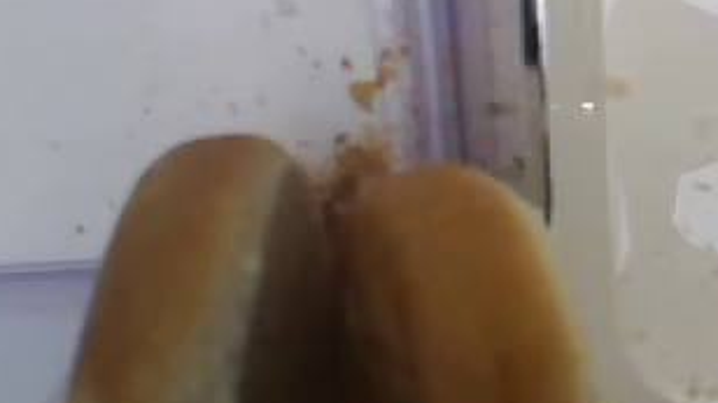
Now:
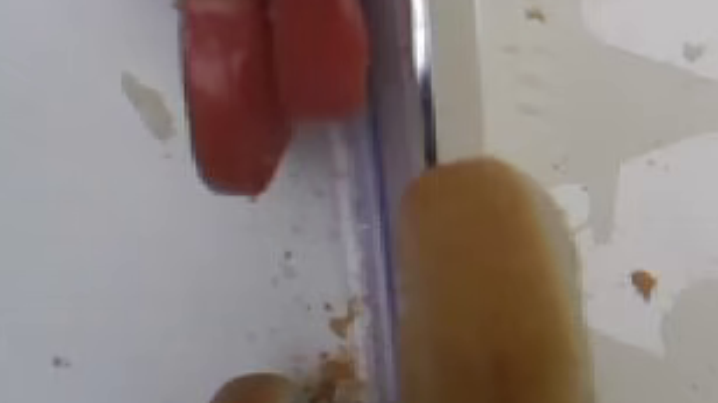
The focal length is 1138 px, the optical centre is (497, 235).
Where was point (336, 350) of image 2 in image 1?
[360, 131]
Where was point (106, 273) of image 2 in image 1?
[12, 7]
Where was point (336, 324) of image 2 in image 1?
[359, 92]
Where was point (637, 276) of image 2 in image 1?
out of view
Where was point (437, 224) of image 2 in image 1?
moved
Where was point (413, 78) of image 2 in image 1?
out of view
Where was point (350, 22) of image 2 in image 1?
out of view
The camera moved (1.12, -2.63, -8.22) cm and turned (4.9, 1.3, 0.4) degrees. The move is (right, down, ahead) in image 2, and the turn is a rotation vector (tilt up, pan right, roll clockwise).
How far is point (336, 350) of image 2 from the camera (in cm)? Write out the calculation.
Match in image 1: (360, 131)
Lens distortion: small
Without the rotation = (360, 131) rotated by (-4.9, -1.3, -0.4) degrees = (334, 229)
Disparity in y = 229 - 350 = -121 px
Pixels from centre = 229 - 235 = -6 px
Depth = (focal length · move down - pixels from centre · move ahead) / disparity = (1138 · (-2.63) - (-6) · (-8.22)) / (-121) = (-2992.94 - 49.32) / (-121) = -3042.26 / (-121) = 25.1 cm
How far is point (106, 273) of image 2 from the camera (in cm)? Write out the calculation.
Match in image 1: (12, 7)
Lens distortion: small
Without the rotation = (12, 7) rotated by (-4.9, -1.3, -0.4) degrees = (-13, 108)
Disparity in y = 108 - 273 = -165 px
Pixels from centre = 108 - 235 = -127 px
Depth = (focal length · move down - pixels from centre · move ahead) / disparity = (1138 · (-2.63) - (-127) · (-8.22)) / (-165) = (-2992.94 - 1043.94) / (-165) = -4036.88 / (-165) = 24.5 cm
